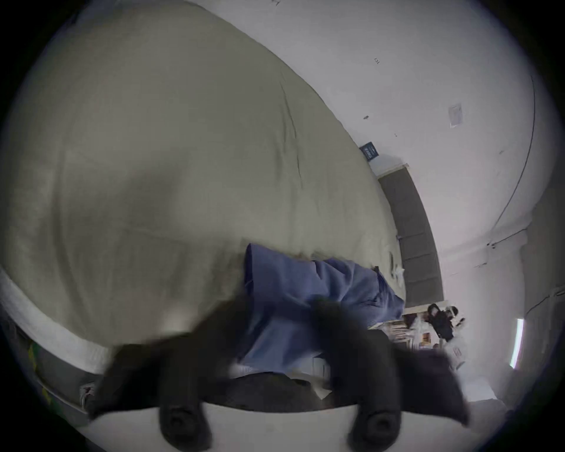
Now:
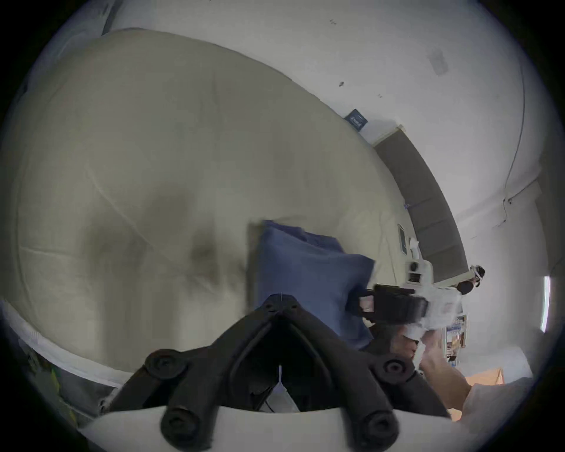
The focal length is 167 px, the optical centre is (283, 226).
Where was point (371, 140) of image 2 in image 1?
[377, 172]
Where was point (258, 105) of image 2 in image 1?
[313, 131]
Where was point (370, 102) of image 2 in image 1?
[385, 138]
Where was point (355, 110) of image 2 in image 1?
[370, 143]
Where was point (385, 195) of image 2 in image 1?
[383, 225]
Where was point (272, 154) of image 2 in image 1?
[327, 181]
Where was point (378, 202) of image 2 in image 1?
[379, 231]
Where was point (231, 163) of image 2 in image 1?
[308, 184]
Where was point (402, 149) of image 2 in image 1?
[403, 185]
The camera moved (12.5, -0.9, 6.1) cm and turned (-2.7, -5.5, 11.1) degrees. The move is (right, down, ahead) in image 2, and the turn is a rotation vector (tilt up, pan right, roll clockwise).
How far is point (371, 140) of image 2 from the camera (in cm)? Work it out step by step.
Match in image 1: (377, 172)
Lens distortion: too large to triangulate
Depth ≈ 117.4 cm
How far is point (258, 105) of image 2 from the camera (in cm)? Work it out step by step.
Match in image 1: (313, 131)
Lens distortion: too large to triangulate
Depth ≈ 32.2 cm
